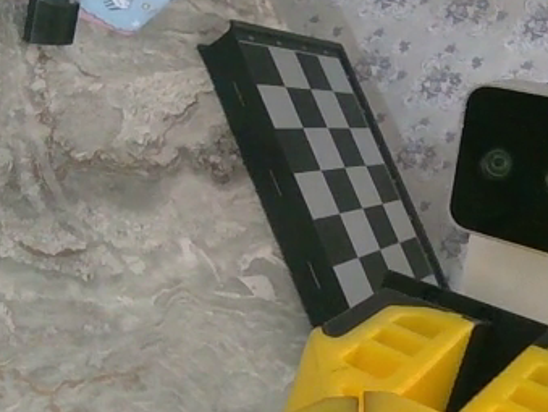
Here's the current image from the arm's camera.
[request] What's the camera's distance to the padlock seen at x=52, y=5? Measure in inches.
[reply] The camera is 16.2 inches from the padlock seen at x=52, y=5.
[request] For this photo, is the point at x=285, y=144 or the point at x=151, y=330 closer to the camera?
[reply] The point at x=151, y=330 is nearer the lens.
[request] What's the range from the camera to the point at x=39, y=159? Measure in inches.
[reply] Maybe 15.5 inches.
